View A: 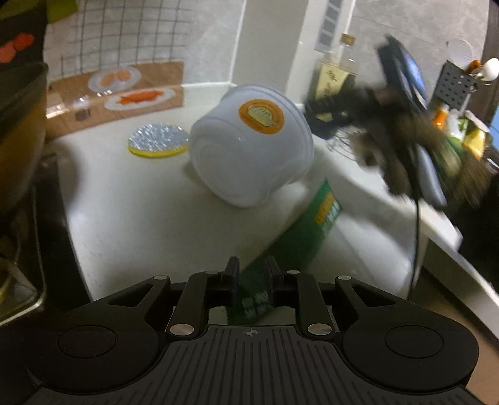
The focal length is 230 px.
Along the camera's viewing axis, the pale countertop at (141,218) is 24.4 cm out.
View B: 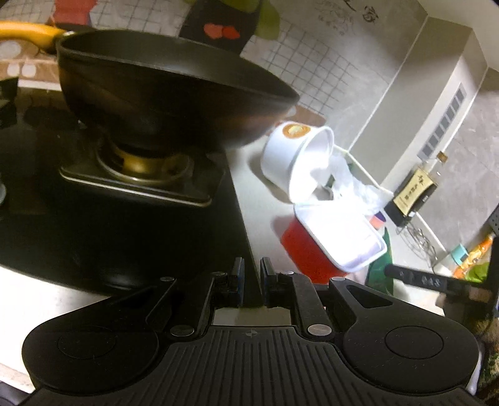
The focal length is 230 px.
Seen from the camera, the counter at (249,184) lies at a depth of 39.6 cm.
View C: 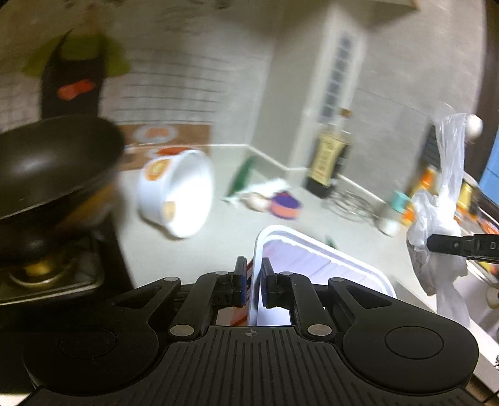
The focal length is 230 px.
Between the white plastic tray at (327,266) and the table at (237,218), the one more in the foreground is the white plastic tray.
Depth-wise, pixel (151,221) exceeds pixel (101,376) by 38.1 cm.
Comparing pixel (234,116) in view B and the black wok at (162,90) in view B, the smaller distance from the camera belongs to the black wok at (162,90) in view B.
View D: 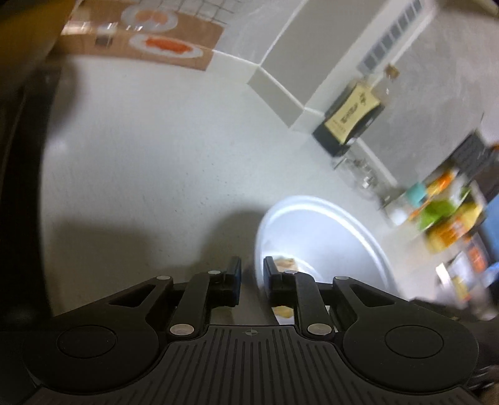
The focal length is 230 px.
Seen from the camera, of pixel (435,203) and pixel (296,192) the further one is pixel (435,203).
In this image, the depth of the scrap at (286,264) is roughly 19.4 cm.
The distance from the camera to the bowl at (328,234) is 19.9 cm.
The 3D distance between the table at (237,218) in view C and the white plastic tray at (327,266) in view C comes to 32.1 cm.
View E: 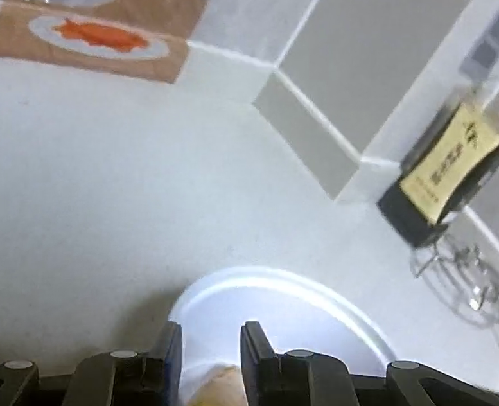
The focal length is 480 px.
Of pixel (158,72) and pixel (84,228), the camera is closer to pixel (84,228).
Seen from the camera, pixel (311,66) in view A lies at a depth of 46.9 cm.
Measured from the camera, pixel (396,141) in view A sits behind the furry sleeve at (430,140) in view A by 2.6 cm.
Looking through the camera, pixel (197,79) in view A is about 51.5 cm away.
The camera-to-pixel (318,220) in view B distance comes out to 35.6 cm.
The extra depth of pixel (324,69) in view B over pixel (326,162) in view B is 12.1 cm.
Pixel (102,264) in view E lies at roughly 30.3 cm from the camera.
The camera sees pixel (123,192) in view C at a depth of 47.2 cm.
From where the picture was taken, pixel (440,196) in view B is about 57.5 cm away.
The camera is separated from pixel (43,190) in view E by 32.3 cm.
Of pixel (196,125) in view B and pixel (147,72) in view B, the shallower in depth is pixel (147,72) in view B.
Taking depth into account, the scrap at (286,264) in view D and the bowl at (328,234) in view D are 4.6 cm apart.
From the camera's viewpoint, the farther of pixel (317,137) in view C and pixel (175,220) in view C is pixel (317,137) in view C.
